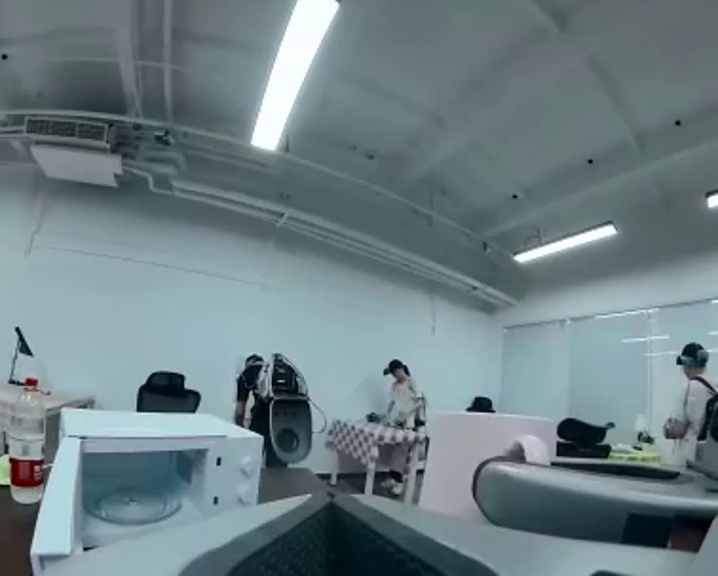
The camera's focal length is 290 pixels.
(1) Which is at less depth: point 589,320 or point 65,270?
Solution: point 65,270
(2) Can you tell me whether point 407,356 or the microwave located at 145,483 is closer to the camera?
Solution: the microwave located at 145,483
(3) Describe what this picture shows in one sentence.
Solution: A wide-angle view of a bright room with an open white microwave and a red-labelled bottle in the foreground, and people wearing caps or headgear near a checkered table and a glass wall behind.
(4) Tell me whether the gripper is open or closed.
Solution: Can't tell from this view
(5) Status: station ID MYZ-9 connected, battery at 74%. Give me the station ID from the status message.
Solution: MYZ-9
